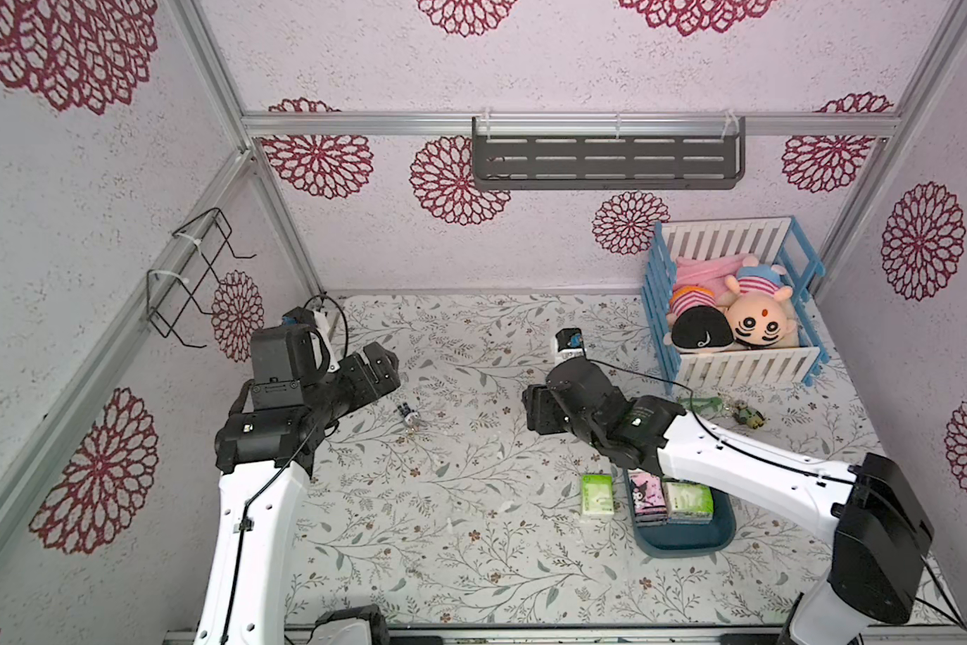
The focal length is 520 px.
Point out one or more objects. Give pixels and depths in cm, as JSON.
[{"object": "sloth figure keychain", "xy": [751, 417], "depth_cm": 100.9}, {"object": "pink plush doll", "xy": [702, 279], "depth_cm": 113.9}, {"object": "peach face plush doll", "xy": [756, 298], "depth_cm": 104.2}, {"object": "black-haired plush doll", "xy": [699, 325], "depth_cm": 101.6}]
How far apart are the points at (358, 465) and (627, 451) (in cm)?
58.7
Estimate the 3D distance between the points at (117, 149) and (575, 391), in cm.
68.1
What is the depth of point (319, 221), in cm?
112.5
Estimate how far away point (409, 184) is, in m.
1.067
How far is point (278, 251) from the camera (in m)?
1.133
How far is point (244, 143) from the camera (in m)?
0.959
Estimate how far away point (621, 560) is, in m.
0.855
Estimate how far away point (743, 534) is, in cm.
87.9
